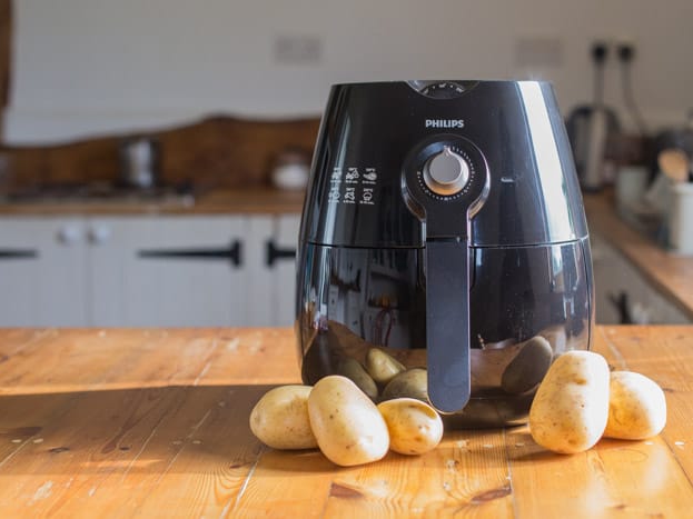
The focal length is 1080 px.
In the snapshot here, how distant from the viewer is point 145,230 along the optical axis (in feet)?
9.89

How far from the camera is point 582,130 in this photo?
330 centimetres

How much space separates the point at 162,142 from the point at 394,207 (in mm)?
2951

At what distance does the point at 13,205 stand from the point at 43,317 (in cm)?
33

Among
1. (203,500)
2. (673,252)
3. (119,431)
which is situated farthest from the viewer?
(673,252)

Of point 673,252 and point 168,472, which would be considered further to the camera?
point 673,252

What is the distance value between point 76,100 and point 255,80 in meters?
0.62

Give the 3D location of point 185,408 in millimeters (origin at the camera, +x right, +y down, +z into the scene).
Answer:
(-129, 119, 864)

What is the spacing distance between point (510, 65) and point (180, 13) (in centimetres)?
111

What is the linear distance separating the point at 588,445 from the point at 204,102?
3079 millimetres

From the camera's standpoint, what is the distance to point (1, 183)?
11.9 ft

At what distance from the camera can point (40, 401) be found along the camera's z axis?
88 centimetres

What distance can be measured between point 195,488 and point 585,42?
3.19 m

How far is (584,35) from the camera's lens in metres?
3.61

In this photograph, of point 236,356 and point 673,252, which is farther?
point 673,252

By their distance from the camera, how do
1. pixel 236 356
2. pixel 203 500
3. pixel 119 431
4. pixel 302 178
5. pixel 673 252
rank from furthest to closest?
pixel 302 178
pixel 673 252
pixel 236 356
pixel 119 431
pixel 203 500

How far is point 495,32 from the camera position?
3599 mm

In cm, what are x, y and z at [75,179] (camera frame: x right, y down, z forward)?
(-92, -27, 365)

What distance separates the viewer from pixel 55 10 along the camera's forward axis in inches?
143

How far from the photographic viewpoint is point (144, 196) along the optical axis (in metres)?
3.20

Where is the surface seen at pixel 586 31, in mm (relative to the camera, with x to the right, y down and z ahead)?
(800, -759, 3610)

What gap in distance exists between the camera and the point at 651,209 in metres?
2.56
